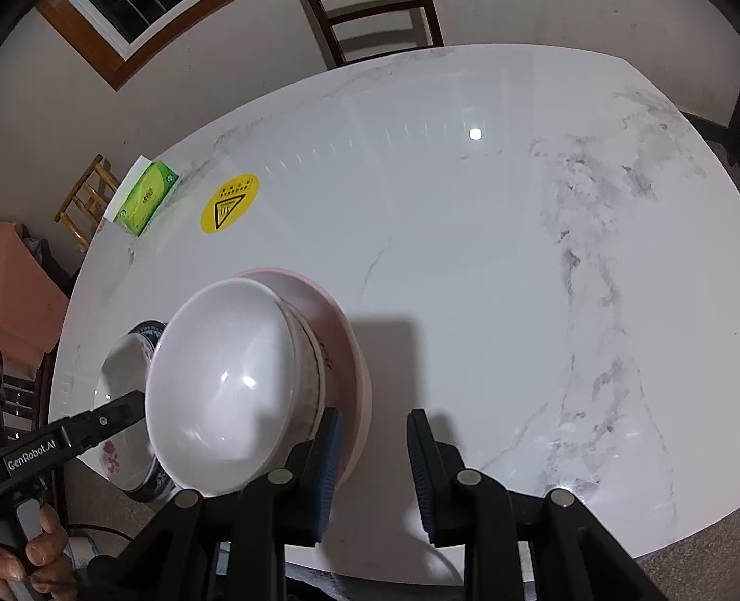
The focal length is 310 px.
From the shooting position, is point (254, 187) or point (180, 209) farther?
point (180, 209)

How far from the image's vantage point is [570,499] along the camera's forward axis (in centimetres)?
5.7

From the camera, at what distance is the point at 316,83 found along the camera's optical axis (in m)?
0.461

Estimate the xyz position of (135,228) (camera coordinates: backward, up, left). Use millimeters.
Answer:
(-430, 140, 412)

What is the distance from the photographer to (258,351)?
0.167 meters

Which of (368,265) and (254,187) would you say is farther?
(254,187)

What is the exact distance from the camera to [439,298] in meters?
0.226

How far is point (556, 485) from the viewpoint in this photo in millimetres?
147

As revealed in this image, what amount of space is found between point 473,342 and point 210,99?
4.307 feet

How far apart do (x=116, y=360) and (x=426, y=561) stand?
1.237 ft

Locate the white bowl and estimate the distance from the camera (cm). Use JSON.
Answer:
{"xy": [225, 389], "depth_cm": 16.8}

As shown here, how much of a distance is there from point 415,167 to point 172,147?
0.650m

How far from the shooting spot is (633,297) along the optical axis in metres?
0.177

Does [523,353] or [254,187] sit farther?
[254,187]

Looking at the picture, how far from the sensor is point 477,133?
0.950 feet

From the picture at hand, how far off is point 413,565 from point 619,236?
11.84 inches

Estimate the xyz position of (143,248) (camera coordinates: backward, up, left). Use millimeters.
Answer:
(-417, 98, 373)

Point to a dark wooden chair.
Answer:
[372, 18]

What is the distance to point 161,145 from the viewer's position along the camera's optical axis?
1064mm

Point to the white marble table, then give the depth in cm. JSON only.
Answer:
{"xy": [480, 236], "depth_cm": 23.7}
